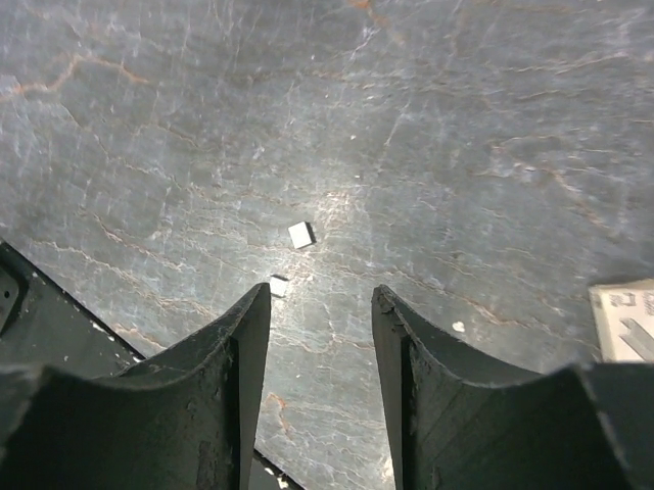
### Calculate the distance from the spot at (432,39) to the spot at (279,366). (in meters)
0.235 meters

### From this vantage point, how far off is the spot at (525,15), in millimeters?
232 millimeters

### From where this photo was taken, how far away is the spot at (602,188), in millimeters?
221 millimeters

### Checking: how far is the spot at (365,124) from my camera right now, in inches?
10.2 inches

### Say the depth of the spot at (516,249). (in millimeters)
233 millimeters

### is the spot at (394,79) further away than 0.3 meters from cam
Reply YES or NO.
NO

